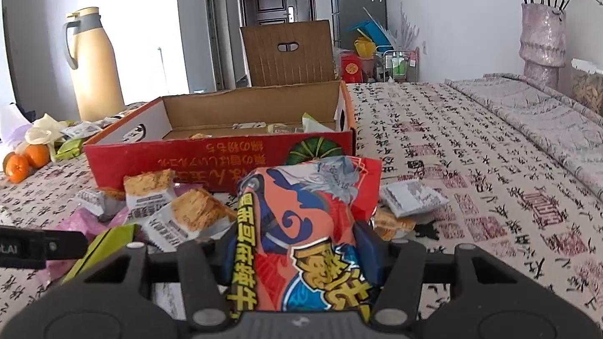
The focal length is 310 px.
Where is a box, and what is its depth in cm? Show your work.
Position in the image: (294, 53)
Endpoints: (246, 57), (332, 50)
Apparent size = sqrt((332 - 246)^2 + (57 - 50)^2) = 86 px
Real size: about 37.7 cm
Distance = focal length * real size / apparent size = 310 * 37.7 / 86 = 135.9 cm
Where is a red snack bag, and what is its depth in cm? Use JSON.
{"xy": [296, 257], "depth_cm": 11.4}
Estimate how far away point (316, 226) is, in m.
0.126
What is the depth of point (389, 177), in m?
0.343
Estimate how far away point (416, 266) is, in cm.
7.7
